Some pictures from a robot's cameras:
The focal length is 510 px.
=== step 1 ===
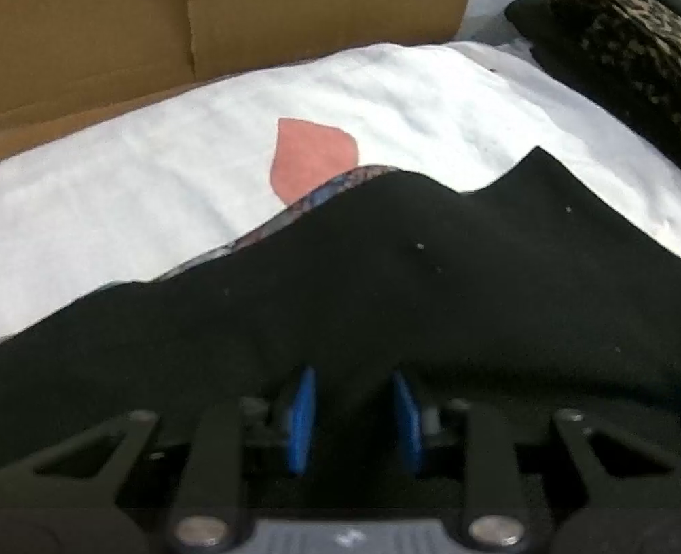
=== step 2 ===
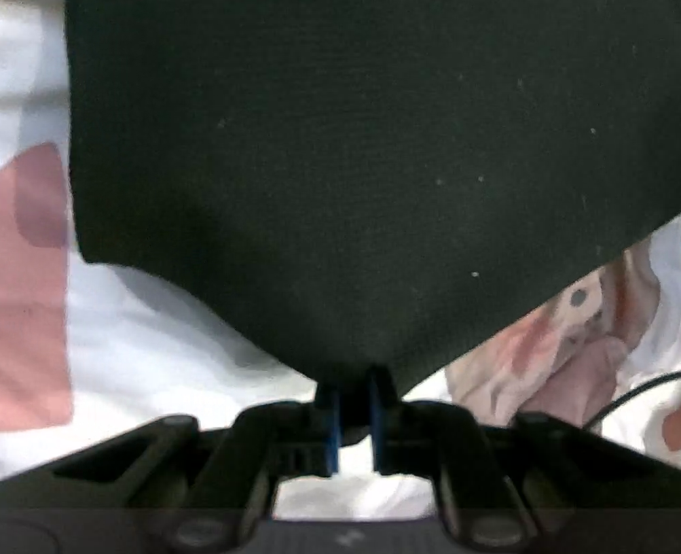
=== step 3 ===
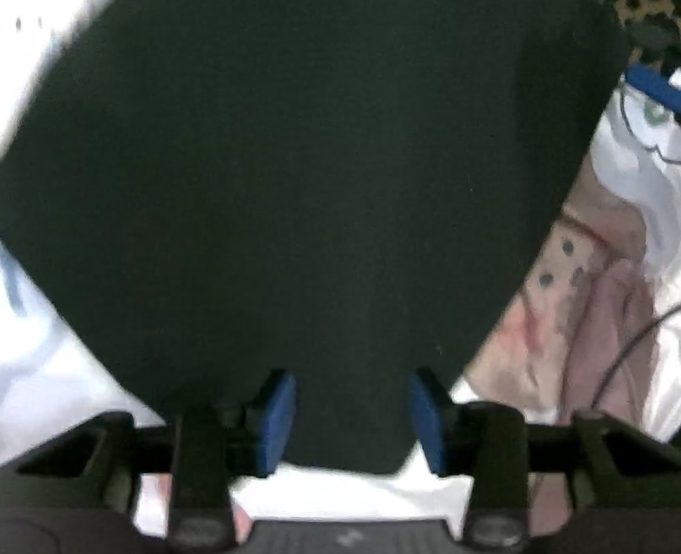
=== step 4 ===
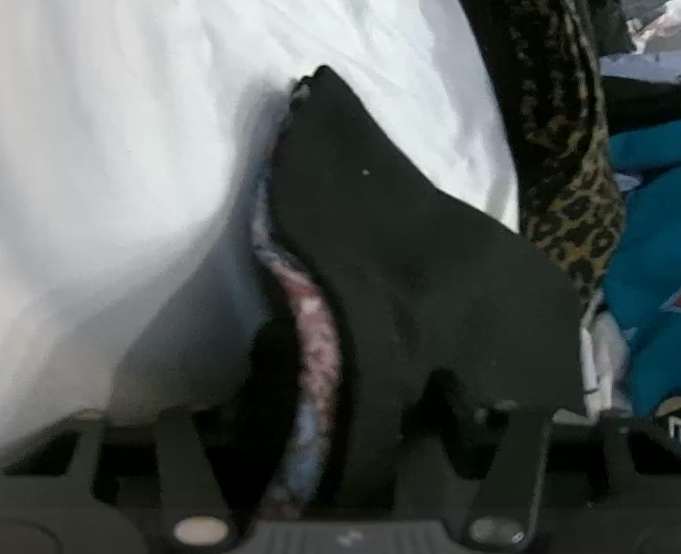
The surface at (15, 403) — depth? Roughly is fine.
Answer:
9cm or so.
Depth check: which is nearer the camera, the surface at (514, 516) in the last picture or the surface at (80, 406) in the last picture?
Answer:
Pretty sure it's the surface at (514, 516) in the last picture.
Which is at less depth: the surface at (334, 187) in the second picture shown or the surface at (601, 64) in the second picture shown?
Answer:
The surface at (334, 187) in the second picture shown is nearer.
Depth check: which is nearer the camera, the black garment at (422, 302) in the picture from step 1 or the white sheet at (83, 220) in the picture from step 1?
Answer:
That would be the black garment.
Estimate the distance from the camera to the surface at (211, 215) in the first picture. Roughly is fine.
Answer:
Around 24cm.
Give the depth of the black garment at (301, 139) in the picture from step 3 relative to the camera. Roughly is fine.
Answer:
24cm from the camera.
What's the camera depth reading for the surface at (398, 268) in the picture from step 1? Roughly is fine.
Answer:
Its depth is about 17cm.
